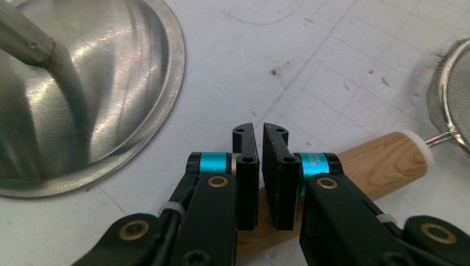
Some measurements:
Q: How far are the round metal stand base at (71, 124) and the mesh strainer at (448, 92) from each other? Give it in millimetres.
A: About 199 mm.
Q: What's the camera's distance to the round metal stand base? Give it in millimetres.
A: About 126 mm.
